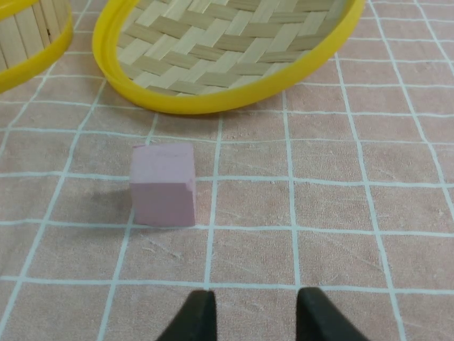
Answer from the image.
What's the minimum gripper opening that fits around the pink cube at 163,163 in cm? Roughly is fine. -> That'd be about 3cm.
